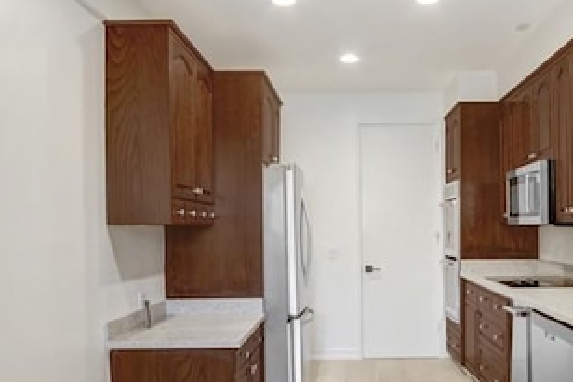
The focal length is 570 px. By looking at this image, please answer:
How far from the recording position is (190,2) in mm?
4005

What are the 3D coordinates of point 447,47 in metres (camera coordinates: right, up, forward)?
(1.32, 1.17, 4.59)

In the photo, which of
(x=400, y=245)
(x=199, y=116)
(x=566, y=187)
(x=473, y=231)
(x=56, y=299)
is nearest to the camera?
(x=56, y=299)

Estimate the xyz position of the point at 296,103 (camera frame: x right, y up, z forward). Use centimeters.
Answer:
(15, 91, 624)

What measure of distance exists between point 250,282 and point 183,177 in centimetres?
108

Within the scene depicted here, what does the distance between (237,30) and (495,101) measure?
2.33 meters

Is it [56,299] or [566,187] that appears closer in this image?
[56,299]

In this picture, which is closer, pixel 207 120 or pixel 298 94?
pixel 207 120

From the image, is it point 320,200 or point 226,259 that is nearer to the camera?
point 226,259

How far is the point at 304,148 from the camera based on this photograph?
6158 millimetres

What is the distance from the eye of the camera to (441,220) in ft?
19.0

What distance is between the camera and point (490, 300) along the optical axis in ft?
13.2

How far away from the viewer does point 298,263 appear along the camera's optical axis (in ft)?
13.9

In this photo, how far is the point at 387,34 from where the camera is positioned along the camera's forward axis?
435cm

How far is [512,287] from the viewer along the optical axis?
3.66 metres

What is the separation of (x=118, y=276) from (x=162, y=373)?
0.63m

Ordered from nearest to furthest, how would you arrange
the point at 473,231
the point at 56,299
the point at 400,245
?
the point at 56,299 < the point at 473,231 < the point at 400,245

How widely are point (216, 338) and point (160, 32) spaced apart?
1.69 meters

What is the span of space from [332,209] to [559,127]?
2931 millimetres

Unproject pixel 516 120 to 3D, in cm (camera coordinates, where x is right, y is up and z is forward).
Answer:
(187, 58, 444)

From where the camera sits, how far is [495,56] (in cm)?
481

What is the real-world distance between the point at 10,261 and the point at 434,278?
14.1 feet

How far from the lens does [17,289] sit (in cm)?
253
